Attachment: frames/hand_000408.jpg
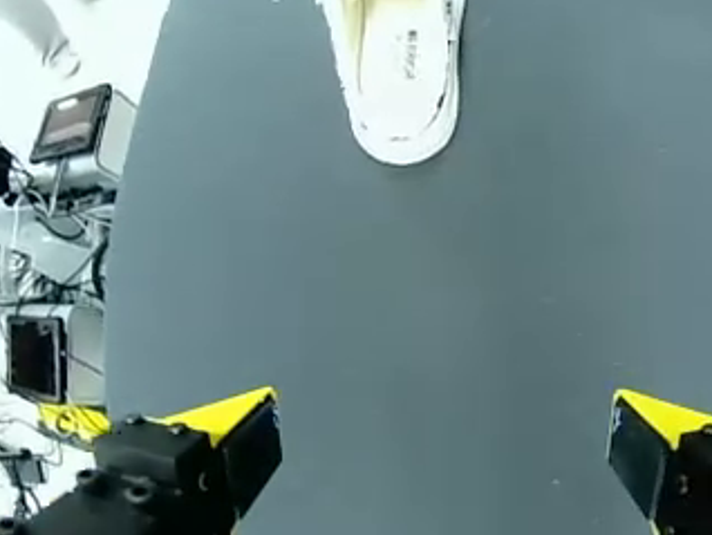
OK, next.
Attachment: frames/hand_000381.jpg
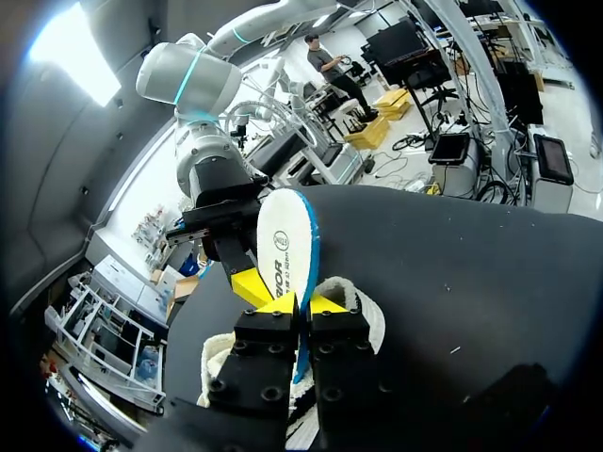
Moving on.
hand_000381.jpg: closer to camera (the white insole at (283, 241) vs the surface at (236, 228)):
The white insole at (283, 241)
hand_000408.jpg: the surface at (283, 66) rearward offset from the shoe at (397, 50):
2.0 in
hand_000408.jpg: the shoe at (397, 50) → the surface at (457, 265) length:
6.7 in
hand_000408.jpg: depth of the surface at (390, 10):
13.3 in
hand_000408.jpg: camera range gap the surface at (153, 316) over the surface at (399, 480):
2.8 in
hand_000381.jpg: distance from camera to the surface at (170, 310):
41.8 in
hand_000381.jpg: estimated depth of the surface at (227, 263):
5.6 in
